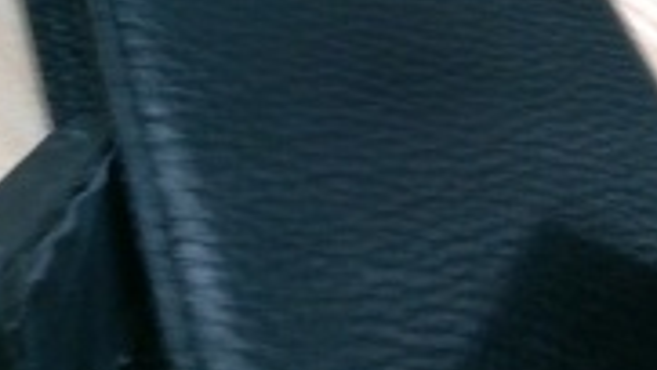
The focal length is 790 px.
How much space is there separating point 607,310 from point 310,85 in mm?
42

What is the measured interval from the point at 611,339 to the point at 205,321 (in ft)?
0.15

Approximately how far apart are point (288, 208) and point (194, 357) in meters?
0.02

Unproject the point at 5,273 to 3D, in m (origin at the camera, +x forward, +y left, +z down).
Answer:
(0.062, 0.025, 0.007)

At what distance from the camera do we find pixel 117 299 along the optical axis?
3.27 inches

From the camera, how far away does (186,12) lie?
9.0 cm

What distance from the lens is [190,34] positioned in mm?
90

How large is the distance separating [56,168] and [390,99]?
0.04m

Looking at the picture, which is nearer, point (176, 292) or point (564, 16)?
point (176, 292)

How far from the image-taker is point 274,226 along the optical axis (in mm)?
83

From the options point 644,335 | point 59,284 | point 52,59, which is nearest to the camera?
point 59,284

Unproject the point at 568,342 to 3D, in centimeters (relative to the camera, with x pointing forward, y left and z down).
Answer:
(8.7, -2.6, 1.7)

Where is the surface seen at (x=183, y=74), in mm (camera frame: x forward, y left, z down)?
(87, 16, -12)

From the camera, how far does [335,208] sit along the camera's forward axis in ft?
0.28

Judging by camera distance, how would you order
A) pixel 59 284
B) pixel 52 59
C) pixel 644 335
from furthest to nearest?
1. pixel 52 59
2. pixel 644 335
3. pixel 59 284

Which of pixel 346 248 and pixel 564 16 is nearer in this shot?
pixel 346 248

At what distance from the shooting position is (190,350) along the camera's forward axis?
7.7 centimetres

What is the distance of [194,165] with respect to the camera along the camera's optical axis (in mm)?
83

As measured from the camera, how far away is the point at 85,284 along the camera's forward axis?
0.07 meters

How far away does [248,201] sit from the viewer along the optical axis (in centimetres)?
8.3

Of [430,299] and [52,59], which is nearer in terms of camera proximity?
[430,299]
